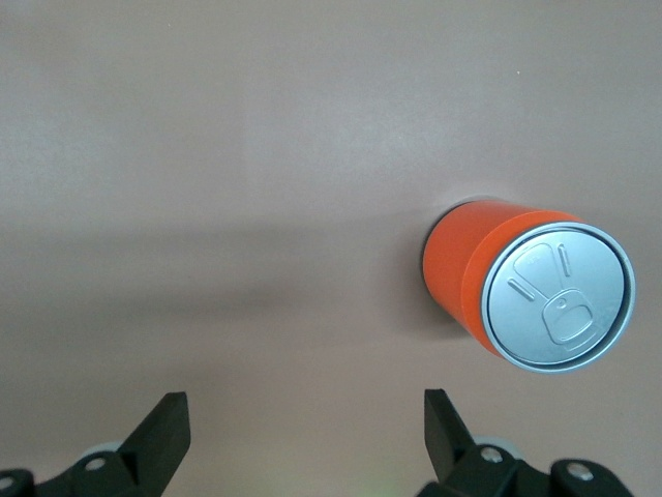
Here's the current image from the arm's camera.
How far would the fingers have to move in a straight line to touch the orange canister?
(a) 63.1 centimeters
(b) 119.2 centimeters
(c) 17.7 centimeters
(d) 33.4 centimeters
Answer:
d
